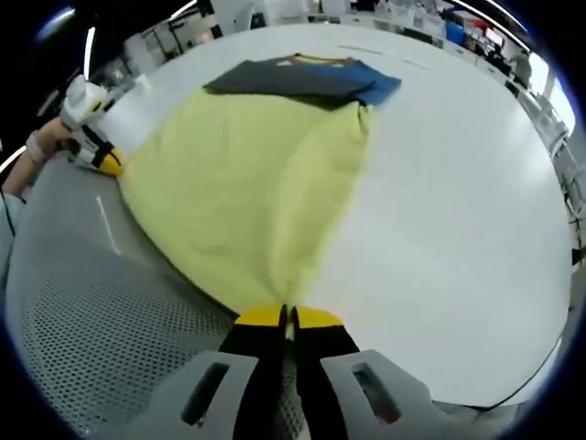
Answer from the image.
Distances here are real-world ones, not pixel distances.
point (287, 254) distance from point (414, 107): 25.1 centimetres.
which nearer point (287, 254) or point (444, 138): Point (287, 254).
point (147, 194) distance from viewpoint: 19.4 centimetres.
